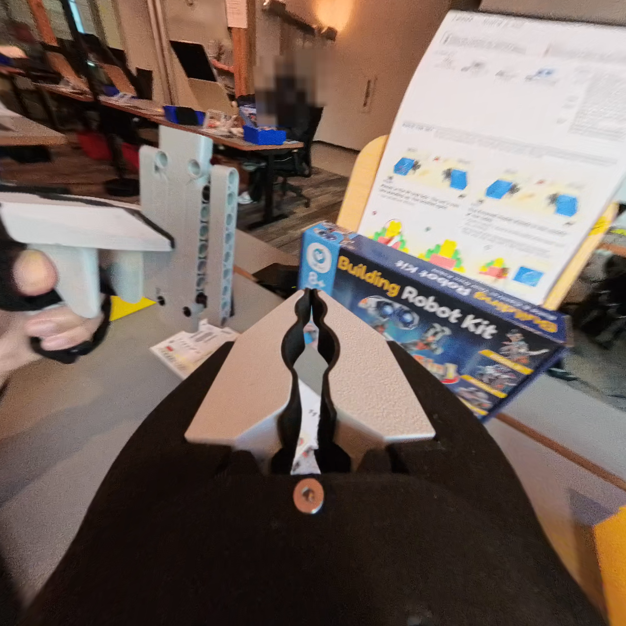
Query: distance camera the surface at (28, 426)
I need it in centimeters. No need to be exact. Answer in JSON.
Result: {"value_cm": 34}
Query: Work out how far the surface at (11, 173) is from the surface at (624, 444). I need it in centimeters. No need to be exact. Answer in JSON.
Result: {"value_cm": 472}
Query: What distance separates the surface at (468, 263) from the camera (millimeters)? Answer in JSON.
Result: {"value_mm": 393}
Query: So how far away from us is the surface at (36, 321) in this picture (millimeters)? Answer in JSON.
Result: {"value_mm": 161}
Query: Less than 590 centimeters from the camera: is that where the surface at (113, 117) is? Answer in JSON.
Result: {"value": true}
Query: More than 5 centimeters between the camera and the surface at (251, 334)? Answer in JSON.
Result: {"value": true}
